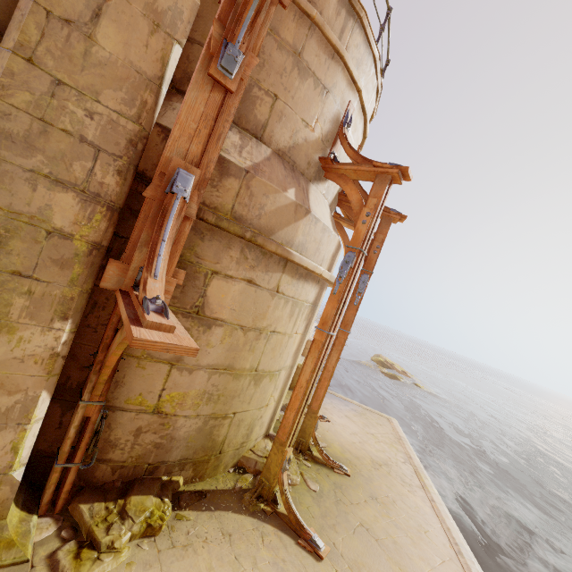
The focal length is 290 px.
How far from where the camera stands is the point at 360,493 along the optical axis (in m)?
4.98

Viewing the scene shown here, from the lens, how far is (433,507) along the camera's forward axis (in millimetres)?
5395

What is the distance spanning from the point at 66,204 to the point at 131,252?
0.68 metres

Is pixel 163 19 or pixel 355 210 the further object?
pixel 355 210

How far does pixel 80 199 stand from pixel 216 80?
5.20 ft

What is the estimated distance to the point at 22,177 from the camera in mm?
2266

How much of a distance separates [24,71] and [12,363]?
2309 millimetres

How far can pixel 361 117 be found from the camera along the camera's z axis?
512 cm

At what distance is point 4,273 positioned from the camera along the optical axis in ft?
7.42

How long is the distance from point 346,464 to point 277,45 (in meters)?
7.09

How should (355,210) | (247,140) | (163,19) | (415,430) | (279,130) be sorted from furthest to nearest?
(415,430) → (355,210) → (279,130) → (247,140) → (163,19)

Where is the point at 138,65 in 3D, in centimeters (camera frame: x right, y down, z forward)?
(-136, -203, 263)

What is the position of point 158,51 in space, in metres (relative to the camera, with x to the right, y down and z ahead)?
(-1.21, -2.22, 2.71)

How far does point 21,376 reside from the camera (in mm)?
2381

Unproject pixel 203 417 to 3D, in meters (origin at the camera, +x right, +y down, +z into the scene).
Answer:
(-1.06, 1.69, 3.67)

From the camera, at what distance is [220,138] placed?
2666 millimetres

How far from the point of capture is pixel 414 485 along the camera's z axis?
593 centimetres

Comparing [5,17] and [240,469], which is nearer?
[5,17]

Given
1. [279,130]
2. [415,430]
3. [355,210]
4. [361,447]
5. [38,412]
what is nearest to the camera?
[38,412]

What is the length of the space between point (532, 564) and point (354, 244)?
12475 mm

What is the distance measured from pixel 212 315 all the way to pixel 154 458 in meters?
1.84

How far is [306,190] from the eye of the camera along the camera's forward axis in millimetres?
4125
